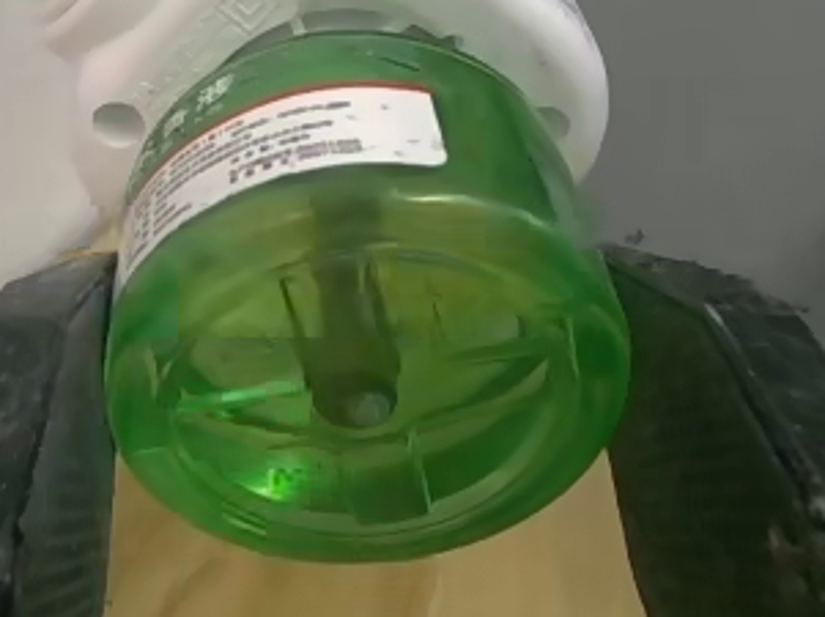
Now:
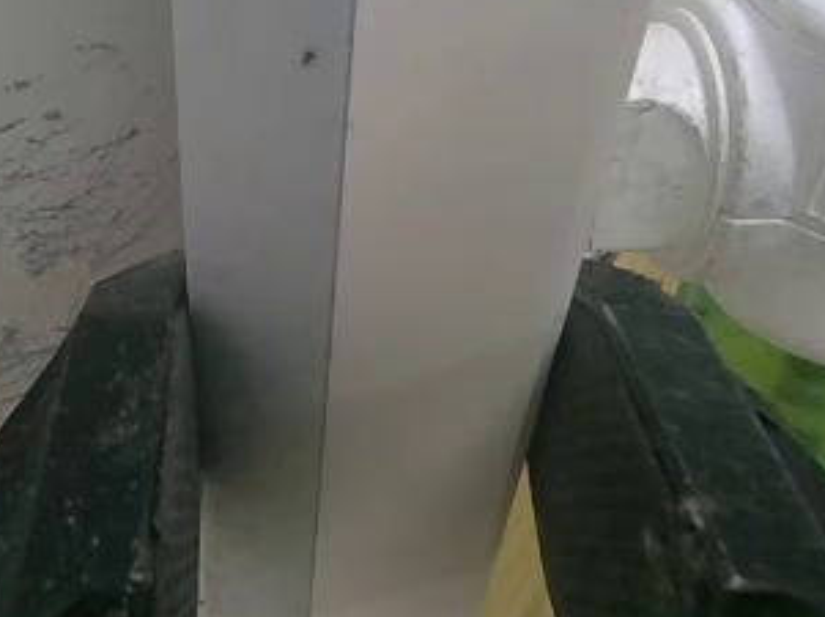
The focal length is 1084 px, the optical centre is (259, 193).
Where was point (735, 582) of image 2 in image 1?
on the gripper
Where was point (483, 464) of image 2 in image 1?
moved
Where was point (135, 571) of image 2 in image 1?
on the gripper
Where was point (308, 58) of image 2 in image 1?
moved
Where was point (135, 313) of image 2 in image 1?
on the gripper
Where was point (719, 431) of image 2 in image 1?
on the gripper
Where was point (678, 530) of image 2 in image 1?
on the gripper
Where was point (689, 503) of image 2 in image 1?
on the gripper
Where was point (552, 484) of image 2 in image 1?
on the gripper
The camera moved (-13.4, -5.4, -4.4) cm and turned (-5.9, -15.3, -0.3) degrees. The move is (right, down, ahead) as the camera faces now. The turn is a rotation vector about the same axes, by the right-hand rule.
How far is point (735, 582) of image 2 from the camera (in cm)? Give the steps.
Match in image 1: it moves with the camera, so can't triangulate
Estimated depth ≈ 5.8 cm
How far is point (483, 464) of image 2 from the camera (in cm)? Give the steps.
Match in image 1: it moved, so can't triangulate
Estimated depth ≈ 8.6 cm
